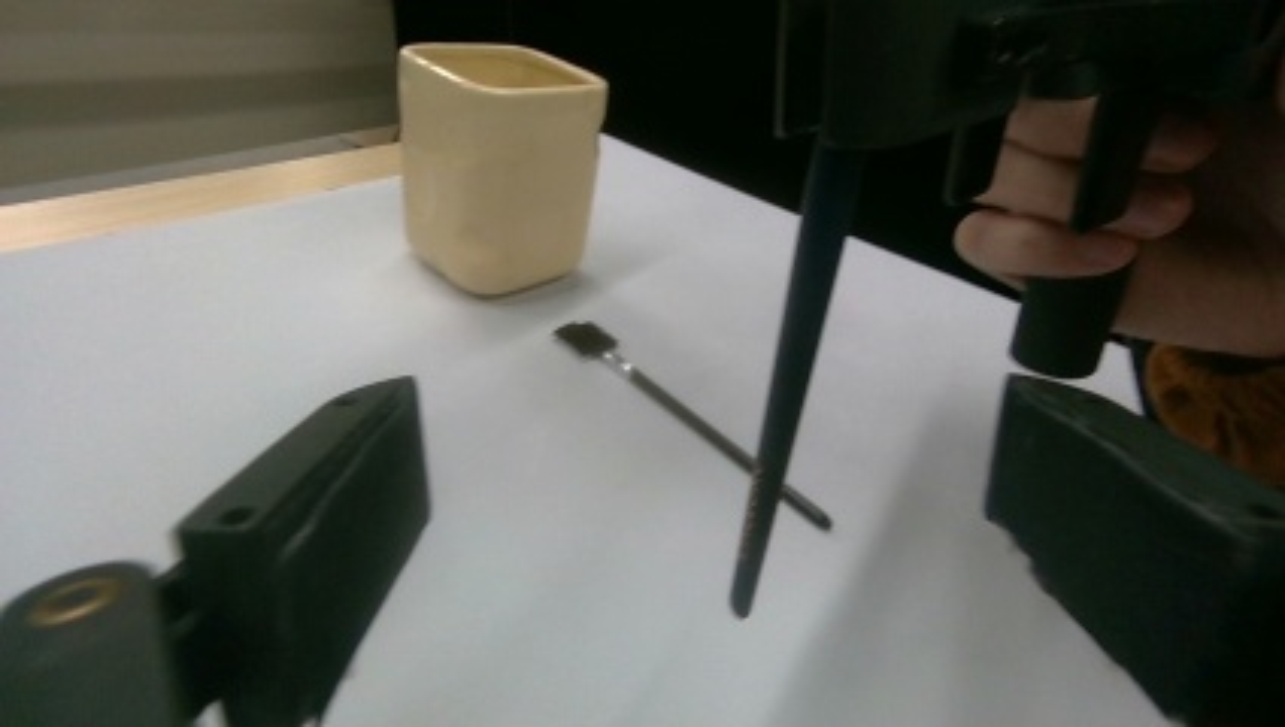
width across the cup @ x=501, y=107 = 10 centimeters
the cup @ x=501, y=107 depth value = 29 centimeters
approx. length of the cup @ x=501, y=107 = 14 centimeters
